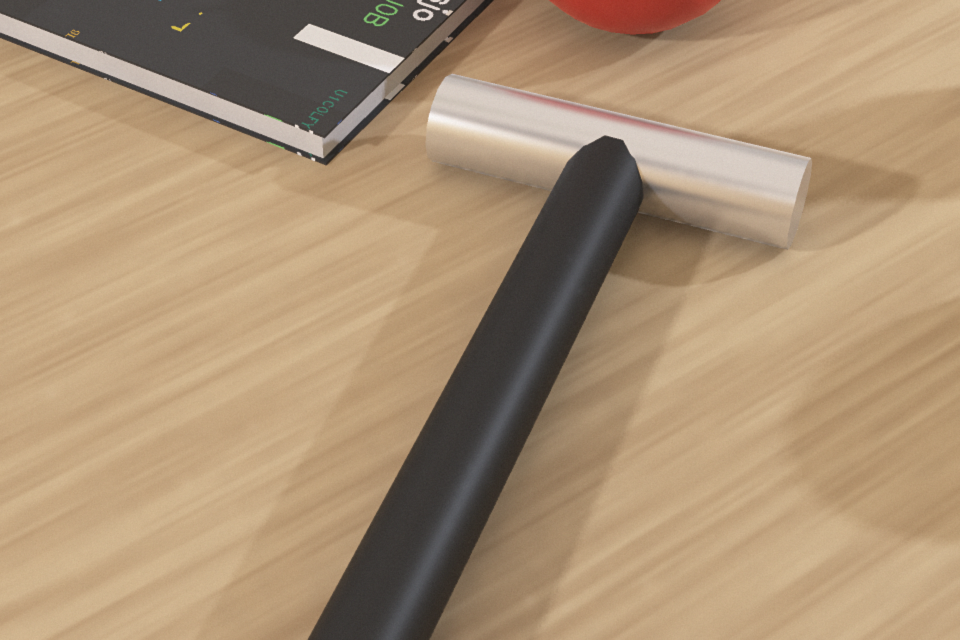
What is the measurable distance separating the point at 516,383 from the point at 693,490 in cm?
5.3

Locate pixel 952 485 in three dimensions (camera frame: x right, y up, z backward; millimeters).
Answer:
(121, -42, -478)

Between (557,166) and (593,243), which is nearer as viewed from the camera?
(593,243)

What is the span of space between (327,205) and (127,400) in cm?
9.3

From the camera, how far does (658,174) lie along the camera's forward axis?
533 mm

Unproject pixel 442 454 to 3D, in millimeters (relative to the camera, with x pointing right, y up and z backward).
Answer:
(-9, -32, -450)

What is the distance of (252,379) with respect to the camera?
50.3cm

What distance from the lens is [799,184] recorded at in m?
0.524

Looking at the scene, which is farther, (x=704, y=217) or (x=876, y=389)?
(x=704, y=217)

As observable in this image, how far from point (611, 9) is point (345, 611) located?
244 millimetres

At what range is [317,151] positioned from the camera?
1.863 ft

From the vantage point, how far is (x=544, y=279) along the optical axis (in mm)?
495

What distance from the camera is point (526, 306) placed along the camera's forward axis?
1.598 feet

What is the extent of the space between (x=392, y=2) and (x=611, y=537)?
0.222 m

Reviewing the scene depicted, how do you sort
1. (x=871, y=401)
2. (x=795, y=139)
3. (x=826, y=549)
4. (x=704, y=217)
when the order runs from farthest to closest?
(x=795, y=139), (x=704, y=217), (x=871, y=401), (x=826, y=549)

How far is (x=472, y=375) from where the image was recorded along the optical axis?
47.0 cm

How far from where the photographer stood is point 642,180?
53.5 cm

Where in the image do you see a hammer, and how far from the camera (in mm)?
(536, 315), 485 mm
